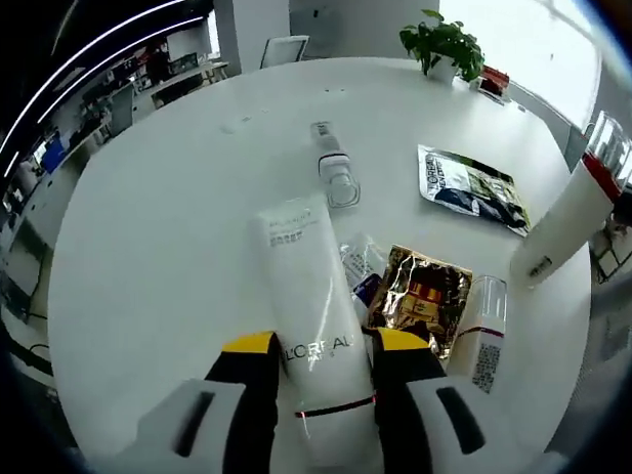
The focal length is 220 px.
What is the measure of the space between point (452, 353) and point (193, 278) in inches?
7.45

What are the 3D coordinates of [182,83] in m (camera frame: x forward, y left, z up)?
(1.851, 1.738, 1.946)

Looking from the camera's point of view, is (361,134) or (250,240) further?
(361,134)

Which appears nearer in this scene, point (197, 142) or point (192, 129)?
point (197, 142)

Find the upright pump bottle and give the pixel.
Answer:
(576, 210)

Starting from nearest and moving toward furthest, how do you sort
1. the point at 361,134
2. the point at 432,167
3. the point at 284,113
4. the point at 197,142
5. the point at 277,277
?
the point at 277,277, the point at 432,167, the point at 361,134, the point at 197,142, the point at 284,113

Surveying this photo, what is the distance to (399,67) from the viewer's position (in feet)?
2.417

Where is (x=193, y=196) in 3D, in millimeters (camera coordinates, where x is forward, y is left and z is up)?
(209, 136, 44)

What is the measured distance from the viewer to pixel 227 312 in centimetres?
13.4

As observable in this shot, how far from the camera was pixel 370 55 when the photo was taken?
6.287 feet

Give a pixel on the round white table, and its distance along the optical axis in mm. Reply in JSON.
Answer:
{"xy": [168, 214], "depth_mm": 195}

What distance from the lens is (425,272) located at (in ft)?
0.415

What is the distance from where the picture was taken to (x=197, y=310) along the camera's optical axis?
0.135m

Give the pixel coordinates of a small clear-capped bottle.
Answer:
(336, 175)

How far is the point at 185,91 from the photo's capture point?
2.026 meters

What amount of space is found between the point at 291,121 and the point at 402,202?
219 millimetres

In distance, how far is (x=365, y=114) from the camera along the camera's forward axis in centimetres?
31.1

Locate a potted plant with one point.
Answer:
(443, 45)

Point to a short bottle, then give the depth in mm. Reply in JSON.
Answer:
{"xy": [485, 336], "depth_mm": 85}

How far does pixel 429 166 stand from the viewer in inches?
8.44

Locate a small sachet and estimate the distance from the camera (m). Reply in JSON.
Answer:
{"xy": [357, 266], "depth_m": 0.149}

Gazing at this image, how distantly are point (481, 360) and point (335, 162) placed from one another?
0.604ft

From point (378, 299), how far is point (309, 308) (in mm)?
44
